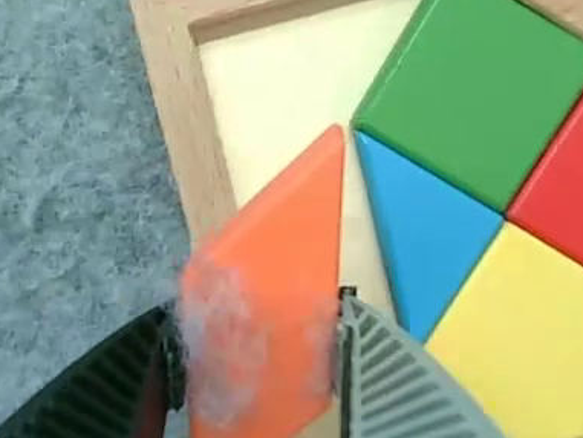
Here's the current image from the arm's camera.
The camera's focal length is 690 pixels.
[request] how far between the square wooden tray at (167, 95) and the bare strip at (277, 81)
[reply] That's roughly 2.3 cm.
[request] Based on this photo, what's the distance between the yellow triangle at (560, 340) and the blue triangle at (421, 233)?
[reply] My estimate is 3.6 cm.
[request] Looking at this photo, what's the depth of the blue triangle at (421, 233)?
[reply] Roughly 13.8 cm from the viewpoint.
[request] Is the green square at (476, 81) small enough across to fit a 5 cm opening? Yes or no?
[reply] yes
